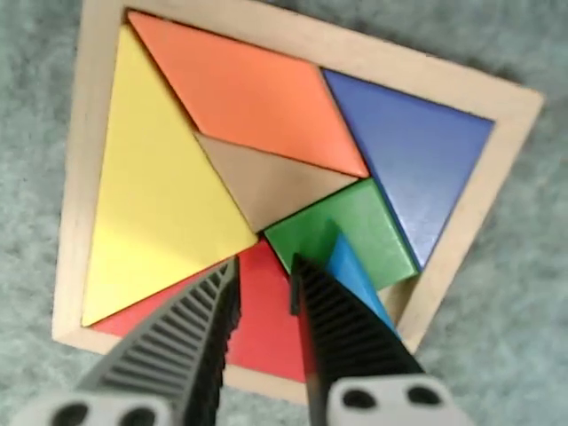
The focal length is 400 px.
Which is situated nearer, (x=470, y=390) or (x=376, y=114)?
(x=376, y=114)

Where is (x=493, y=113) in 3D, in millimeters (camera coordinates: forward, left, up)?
(103, -55, 24)

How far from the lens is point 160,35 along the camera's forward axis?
97mm

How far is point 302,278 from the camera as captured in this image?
11.2cm

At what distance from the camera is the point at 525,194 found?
117 mm

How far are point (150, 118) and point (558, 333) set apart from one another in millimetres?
149

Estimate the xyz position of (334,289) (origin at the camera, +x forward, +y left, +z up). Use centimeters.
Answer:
(10.5, -1.5, -2.1)

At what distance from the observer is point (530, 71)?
4.01 inches

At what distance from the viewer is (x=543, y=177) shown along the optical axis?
115 mm

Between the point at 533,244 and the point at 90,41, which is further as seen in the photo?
the point at 533,244

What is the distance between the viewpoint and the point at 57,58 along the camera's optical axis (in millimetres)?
105

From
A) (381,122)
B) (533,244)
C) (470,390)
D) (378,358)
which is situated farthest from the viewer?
(470,390)

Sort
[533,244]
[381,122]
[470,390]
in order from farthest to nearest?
[470,390] → [533,244] → [381,122]

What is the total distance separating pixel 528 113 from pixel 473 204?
0.03 meters

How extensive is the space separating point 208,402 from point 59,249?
0.07 metres

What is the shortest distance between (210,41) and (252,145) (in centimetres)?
2.7

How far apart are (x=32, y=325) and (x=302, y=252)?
0.345 feet

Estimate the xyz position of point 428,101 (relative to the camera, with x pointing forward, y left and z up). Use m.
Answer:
(0.103, -0.039, 0.027)

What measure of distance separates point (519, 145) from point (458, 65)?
2.7 centimetres

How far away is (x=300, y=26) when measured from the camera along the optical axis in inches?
3.75

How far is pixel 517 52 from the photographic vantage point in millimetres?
100

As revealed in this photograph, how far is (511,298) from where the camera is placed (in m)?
0.13
